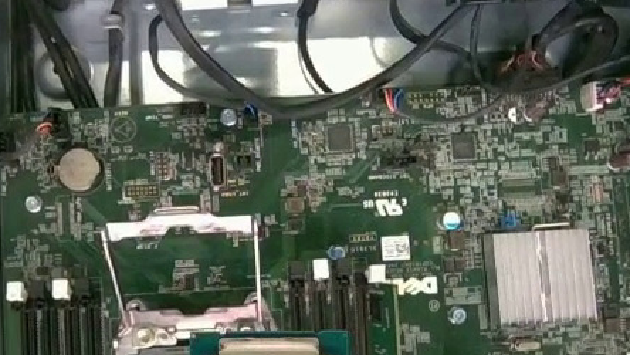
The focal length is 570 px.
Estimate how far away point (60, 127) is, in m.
0.26
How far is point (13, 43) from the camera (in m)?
0.28
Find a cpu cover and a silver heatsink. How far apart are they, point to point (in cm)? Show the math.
Cpu cover: pixel (210, 226), depth ≈ 25.8 cm
Silver heatsink: pixel (541, 274), depth ≈ 24.8 cm
Gap in the image plane ≈ 14.9 cm
Depth gap = 25.8 - 24.8 = 1.0 cm
Total distance = √(gap in the image plane² + depth gap²) = √(14.9² + 1.0²) = 14.9 cm
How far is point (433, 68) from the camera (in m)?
0.28
